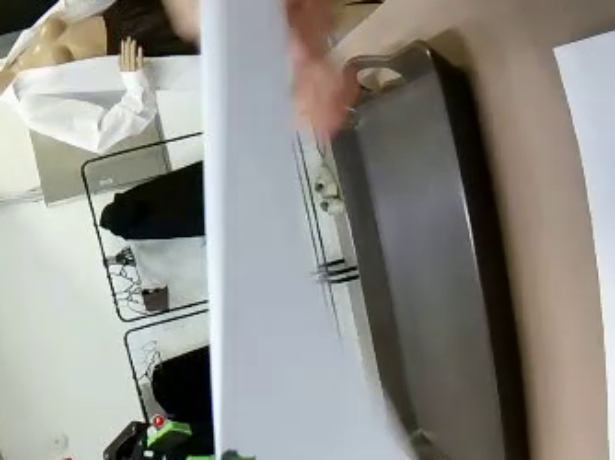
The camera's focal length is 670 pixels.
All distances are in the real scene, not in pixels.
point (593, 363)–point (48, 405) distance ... 14.6 feet
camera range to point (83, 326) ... 13.9 feet
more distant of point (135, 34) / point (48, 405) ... point (48, 405)
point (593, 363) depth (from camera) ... 1.2 feet
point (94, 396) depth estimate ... 14.0 feet
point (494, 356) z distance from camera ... 1.5 feet
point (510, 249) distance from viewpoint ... 1.4 feet
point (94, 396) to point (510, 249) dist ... 14.1 feet
